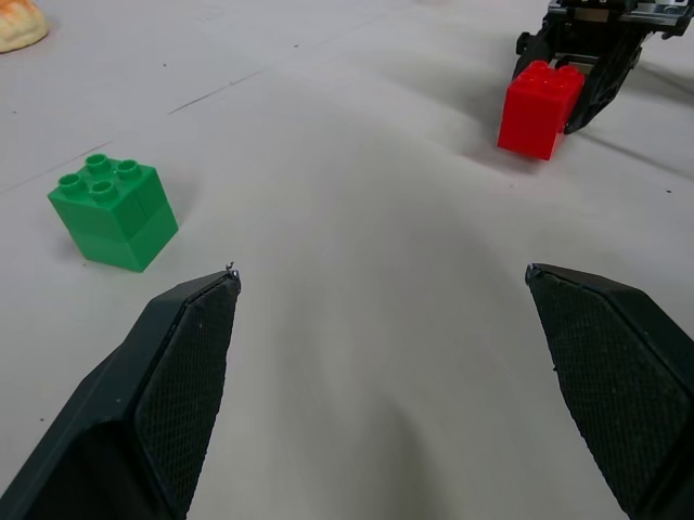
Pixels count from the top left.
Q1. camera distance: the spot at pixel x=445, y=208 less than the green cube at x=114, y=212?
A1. no

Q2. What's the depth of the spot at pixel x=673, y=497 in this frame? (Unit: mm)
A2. 62 mm

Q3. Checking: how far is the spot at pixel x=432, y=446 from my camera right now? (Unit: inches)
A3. 5.9 in

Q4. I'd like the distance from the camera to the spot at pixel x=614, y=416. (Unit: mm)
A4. 71 mm

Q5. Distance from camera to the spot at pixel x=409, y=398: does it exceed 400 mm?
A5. no

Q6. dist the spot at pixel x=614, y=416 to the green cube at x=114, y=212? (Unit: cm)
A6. 19.3 cm

